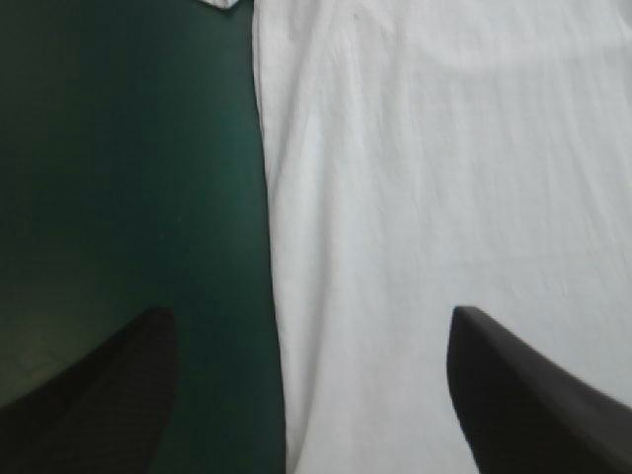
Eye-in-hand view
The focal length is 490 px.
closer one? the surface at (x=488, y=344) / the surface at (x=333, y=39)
The surface at (x=488, y=344)
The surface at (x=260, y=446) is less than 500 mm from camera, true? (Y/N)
Y
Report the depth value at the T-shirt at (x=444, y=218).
296 mm
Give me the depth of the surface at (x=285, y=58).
303 mm
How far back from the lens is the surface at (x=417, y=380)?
277 mm
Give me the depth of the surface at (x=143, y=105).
290 mm
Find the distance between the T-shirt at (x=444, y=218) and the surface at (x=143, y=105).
192 mm
